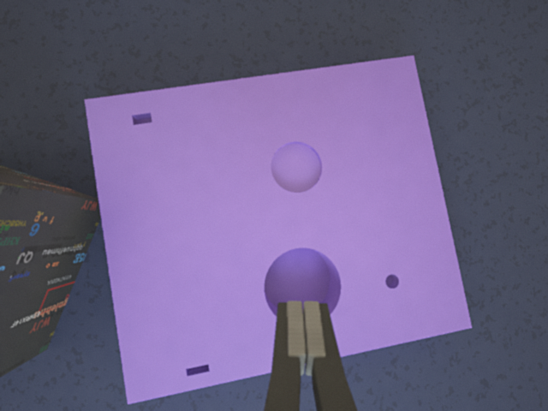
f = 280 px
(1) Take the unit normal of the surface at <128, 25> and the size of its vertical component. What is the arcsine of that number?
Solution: 90 deg.
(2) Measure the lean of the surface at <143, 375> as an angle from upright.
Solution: 90 deg.
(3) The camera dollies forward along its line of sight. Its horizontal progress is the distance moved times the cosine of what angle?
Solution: 84 deg.
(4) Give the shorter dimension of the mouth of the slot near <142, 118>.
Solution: 0.6 centimeters.
